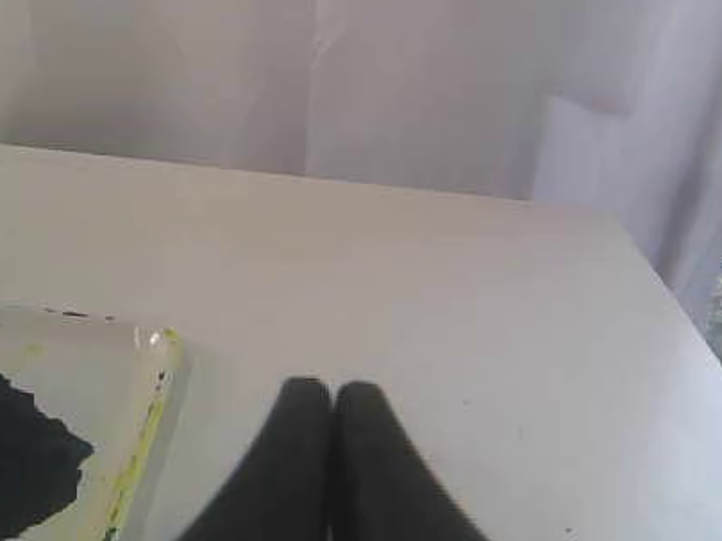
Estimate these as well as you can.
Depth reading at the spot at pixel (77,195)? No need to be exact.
~69 cm

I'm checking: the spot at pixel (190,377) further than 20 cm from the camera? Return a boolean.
true

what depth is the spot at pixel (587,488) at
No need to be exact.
~45 cm

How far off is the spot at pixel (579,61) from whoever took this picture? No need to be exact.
~73 cm

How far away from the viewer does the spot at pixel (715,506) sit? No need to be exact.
~45 cm

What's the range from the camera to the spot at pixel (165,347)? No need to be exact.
~51 cm

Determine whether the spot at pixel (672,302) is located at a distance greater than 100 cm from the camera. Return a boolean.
false

